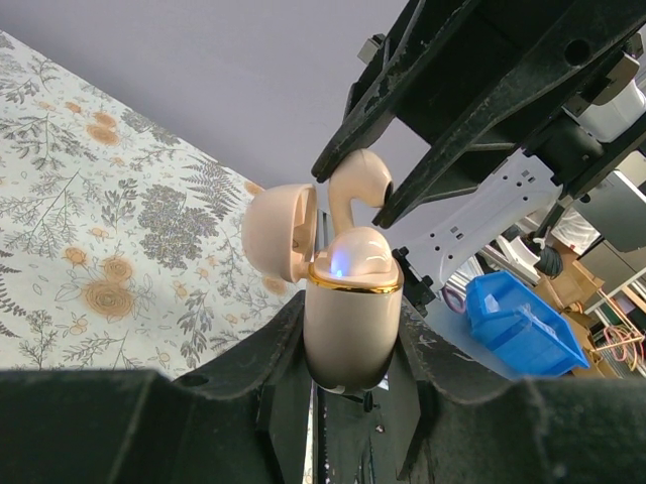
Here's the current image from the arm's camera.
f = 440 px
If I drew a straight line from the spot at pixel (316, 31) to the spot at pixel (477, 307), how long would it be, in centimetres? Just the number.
59.8
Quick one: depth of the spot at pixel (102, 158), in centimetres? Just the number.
56.6
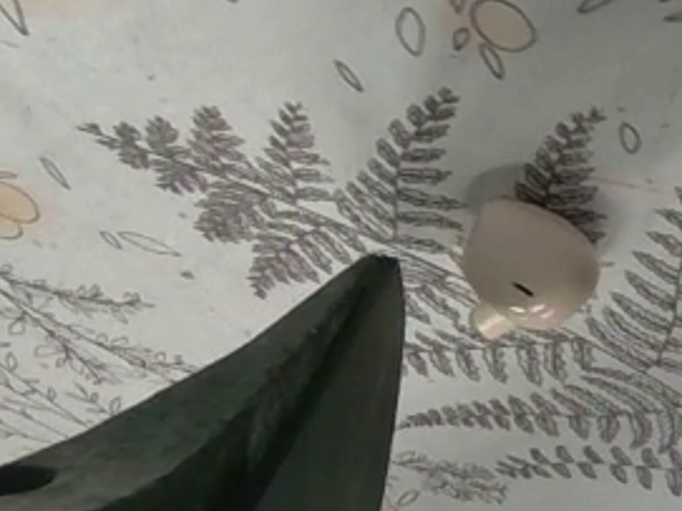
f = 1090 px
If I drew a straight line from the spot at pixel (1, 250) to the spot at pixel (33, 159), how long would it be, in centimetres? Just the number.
2.9
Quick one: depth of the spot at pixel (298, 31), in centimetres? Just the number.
12.9
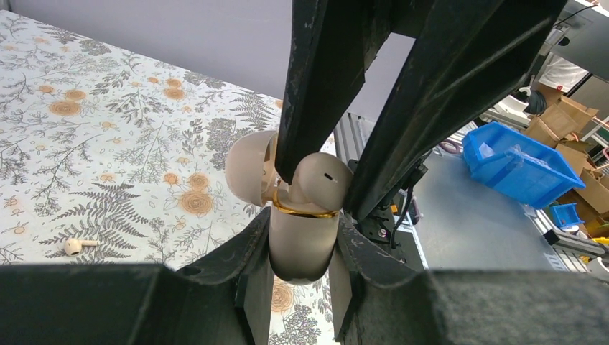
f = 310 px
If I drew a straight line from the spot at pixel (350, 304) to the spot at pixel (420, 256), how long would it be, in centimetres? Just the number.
49.0
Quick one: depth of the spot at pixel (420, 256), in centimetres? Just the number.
51.6
